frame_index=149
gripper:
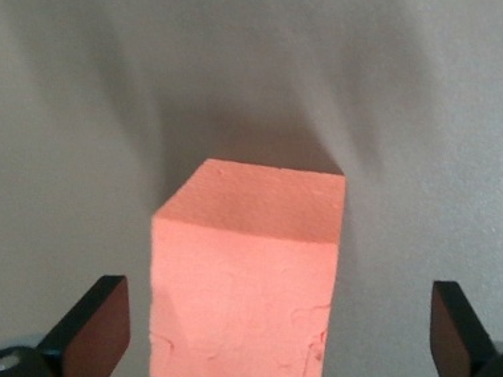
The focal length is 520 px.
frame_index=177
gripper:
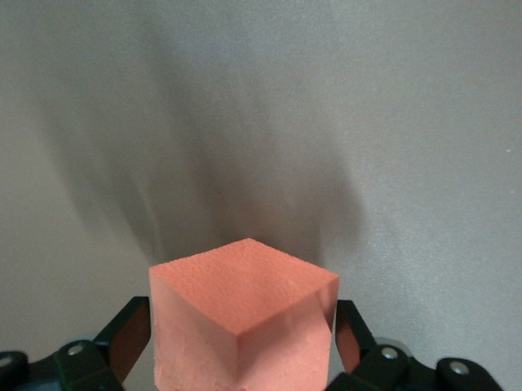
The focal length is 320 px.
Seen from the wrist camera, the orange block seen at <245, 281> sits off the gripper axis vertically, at 3.1cm up.
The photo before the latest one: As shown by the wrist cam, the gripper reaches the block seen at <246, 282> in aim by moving up.
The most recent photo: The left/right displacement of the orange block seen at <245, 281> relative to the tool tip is 0.3cm right.
